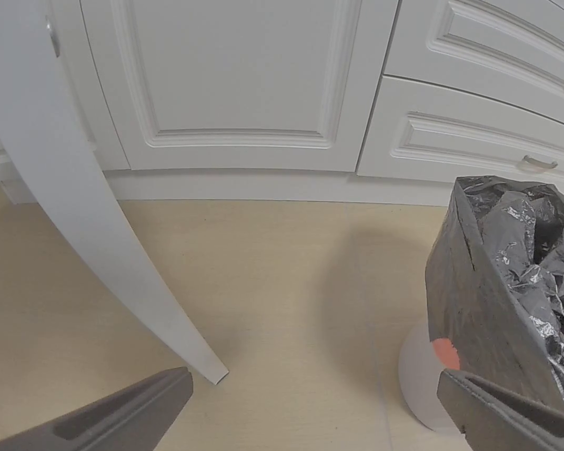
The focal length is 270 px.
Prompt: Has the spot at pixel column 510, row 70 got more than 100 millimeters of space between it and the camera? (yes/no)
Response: yes

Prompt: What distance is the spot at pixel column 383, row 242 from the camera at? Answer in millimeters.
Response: approx. 475 millimeters

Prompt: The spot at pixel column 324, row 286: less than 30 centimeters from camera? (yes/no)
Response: no

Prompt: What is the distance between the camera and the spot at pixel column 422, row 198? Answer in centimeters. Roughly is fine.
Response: approx. 52 centimeters

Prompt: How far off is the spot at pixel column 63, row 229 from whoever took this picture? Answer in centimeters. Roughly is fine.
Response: approx. 9 centimeters

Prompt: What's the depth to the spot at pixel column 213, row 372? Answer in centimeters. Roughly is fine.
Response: approx. 29 centimeters

